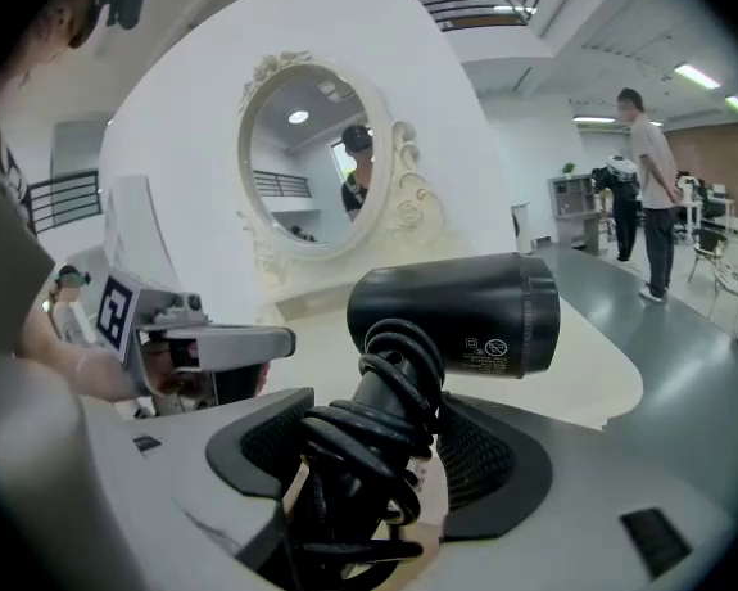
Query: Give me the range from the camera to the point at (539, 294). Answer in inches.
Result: 3.1 inches
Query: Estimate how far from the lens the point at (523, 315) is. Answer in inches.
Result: 3.1 inches
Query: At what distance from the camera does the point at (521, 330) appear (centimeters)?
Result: 8.0 centimeters
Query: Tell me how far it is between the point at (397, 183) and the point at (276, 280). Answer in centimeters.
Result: 51.1 centimeters
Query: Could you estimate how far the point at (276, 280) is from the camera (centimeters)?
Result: 65.8 centimeters
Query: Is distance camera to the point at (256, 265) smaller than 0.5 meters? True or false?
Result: false
